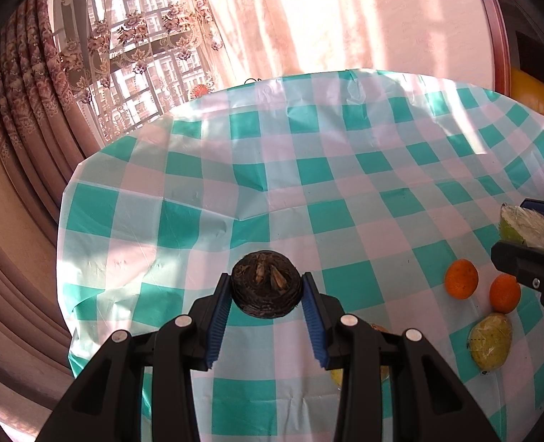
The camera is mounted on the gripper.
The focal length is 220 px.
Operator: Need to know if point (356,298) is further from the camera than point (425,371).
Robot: Yes.
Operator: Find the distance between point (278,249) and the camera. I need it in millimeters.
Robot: 272
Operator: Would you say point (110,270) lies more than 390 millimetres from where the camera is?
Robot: No.
